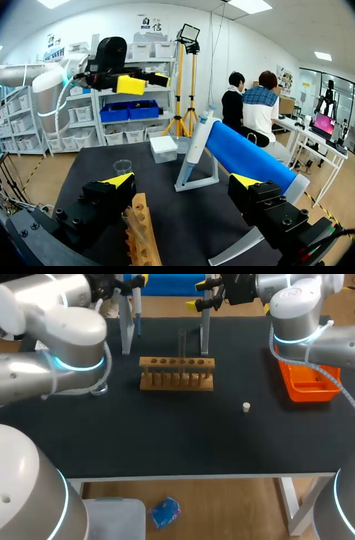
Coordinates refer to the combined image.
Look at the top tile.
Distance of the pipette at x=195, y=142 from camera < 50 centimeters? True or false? true
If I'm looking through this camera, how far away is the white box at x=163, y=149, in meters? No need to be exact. That's 0.56 meters.
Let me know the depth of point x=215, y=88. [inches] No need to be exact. Maybe 101 inches.
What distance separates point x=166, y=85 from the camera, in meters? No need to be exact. Depth: 0.26 meters.
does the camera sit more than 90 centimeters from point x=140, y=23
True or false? true
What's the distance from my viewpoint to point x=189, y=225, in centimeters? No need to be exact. About 30 centimeters from the camera.
